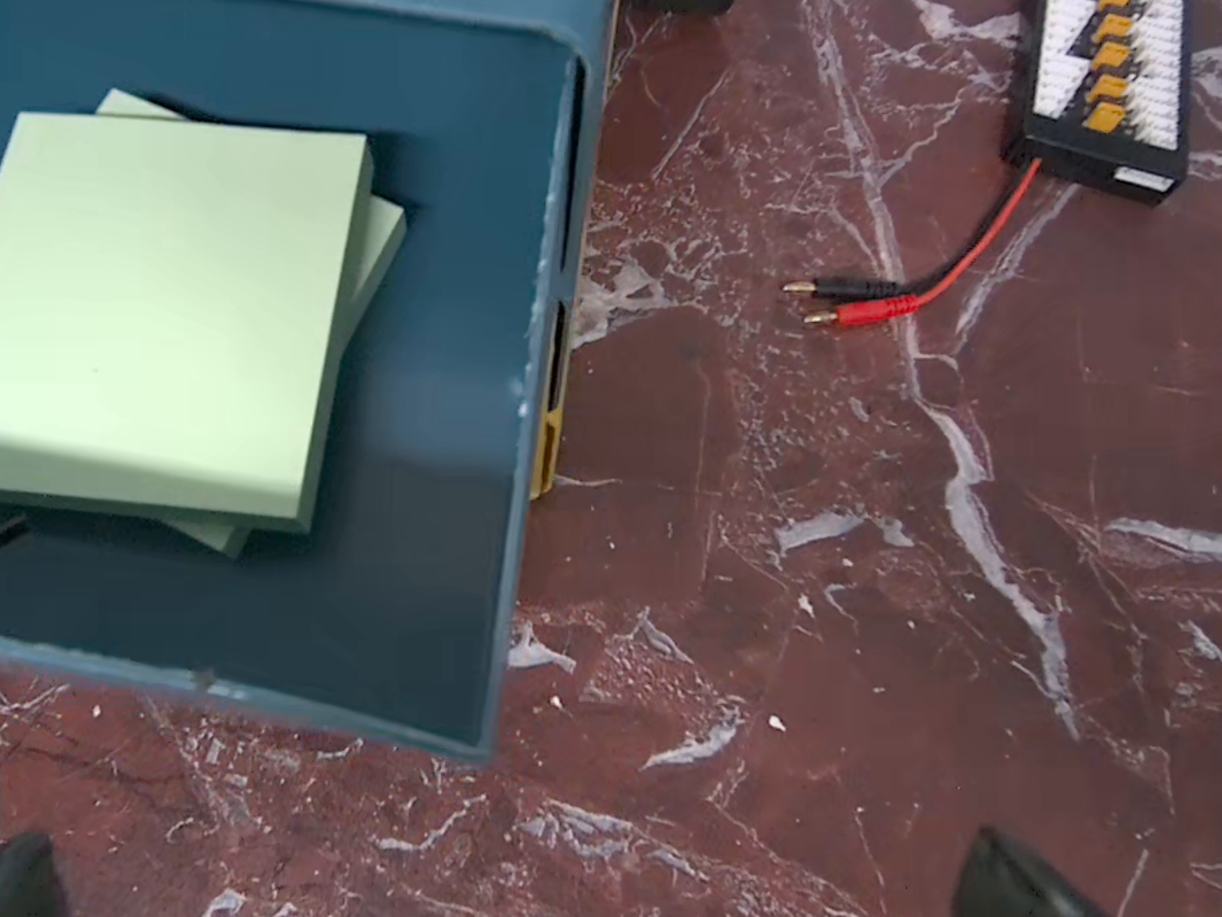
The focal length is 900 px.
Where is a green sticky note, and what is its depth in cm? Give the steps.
Pixel: (129, 362)
Edges: (104, 507), (164, 119)
Span in the image = sqrt((164 - 104)**2 + (507 - 119)**2) = 393 px
True span ~ 7.8 cm
Distance from the camera = focal length * true span / span in the image = 900 * 7.8 / 393 = 17.9 cm
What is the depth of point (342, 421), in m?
0.191
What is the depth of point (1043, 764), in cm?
30.3
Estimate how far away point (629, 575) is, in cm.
33.1
